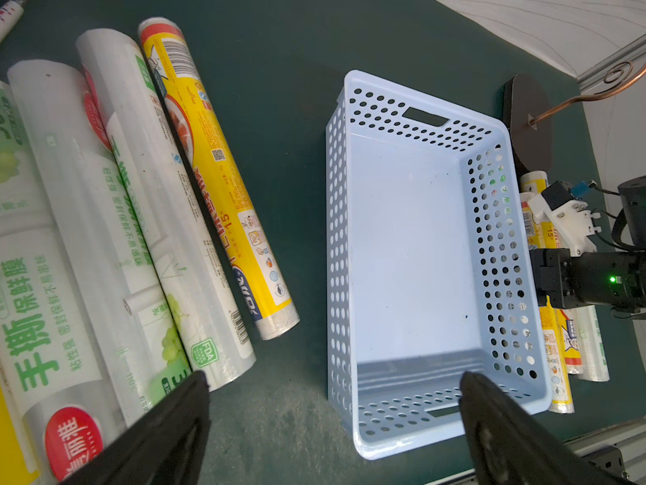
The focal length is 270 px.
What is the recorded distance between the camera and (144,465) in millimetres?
68

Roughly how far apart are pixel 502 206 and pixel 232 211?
34.2 centimetres

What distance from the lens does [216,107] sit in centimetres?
30.8

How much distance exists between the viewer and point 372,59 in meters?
0.402

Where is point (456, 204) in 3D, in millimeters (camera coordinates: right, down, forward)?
(207, -55, 403)

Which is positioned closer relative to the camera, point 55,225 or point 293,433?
point 55,225

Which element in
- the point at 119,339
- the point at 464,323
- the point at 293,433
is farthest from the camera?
the point at 464,323

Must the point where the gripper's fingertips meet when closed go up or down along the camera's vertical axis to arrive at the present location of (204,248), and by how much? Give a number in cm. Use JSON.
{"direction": "up", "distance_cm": 4.4}

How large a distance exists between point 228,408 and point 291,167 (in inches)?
9.56

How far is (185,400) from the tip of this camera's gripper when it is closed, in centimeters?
4.9

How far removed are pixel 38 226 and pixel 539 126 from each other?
0.717 m

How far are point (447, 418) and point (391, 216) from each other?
0.219 m

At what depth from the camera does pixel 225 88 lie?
0.315 metres

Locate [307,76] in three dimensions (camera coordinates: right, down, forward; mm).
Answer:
(-19, -204, 356)

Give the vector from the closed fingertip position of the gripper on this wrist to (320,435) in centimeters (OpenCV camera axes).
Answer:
(-0.8, 13.7, 18.7)

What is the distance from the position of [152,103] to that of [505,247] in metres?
0.423

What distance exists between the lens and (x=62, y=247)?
21.1 centimetres

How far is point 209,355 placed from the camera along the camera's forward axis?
0.221 m

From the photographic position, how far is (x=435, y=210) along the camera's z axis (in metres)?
0.387

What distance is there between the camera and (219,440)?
0.254m

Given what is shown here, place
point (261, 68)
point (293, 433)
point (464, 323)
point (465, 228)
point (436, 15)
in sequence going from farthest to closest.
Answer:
1. point (436, 15)
2. point (465, 228)
3. point (464, 323)
4. point (261, 68)
5. point (293, 433)

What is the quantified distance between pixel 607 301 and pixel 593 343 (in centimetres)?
19.7

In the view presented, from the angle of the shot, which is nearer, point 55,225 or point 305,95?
point 55,225

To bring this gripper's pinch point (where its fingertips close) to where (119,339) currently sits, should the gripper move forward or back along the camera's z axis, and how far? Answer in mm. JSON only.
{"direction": "forward", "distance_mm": 109}

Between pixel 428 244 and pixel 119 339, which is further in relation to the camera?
pixel 428 244

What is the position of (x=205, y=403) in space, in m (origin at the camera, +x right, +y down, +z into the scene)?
(-0.040, 0.052, 0.097)

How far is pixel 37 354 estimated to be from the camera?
18.7 cm
